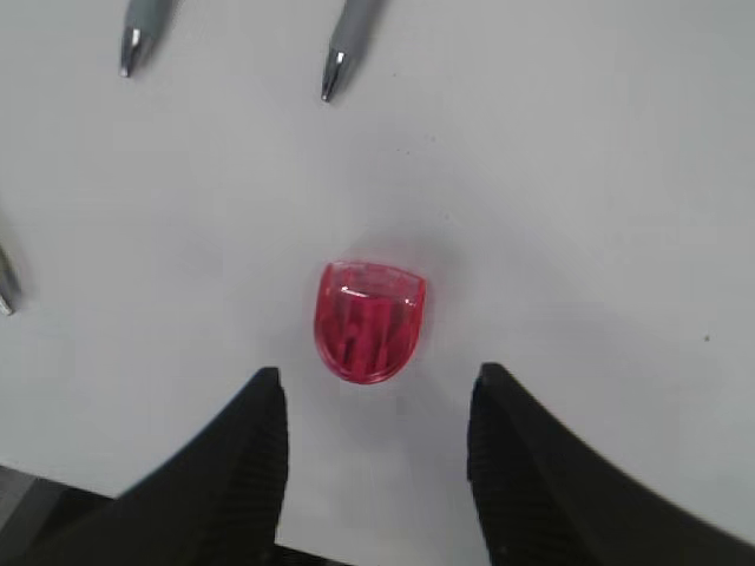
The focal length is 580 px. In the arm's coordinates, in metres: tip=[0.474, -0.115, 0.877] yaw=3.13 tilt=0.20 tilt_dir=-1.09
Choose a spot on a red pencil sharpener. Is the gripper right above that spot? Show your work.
Red pencil sharpener: at (368, 322)
Where the gripper would land: (391, 276)
Offset right in the image ~ -0.007 m
Offset up in the image ~ -0.016 m
Image right, in the arm's axes = (cos(yaw), sin(yaw)) = (cos(3.13), sin(3.13)) = (-1.000, 0.012)
Image up, in the arm's axes = (-sin(yaw), cos(yaw)) = (-0.012, -1.000)
Move = offset right * image right + offset up * image up = -0.007 * (-1.000, 0.012) + (-0.016) * (-0.012, -1.000) = (0.007, 0.016) m
New position = tip + move = (0.474, -0.115) + (0.007, 0.016) = (0.481, -0.099) m
Length of the move = sqrt(0.007**2 + 0.016**2) = 0.017 m
Lined up (within 0.02 m)? 0.017 < 0.02, so yes
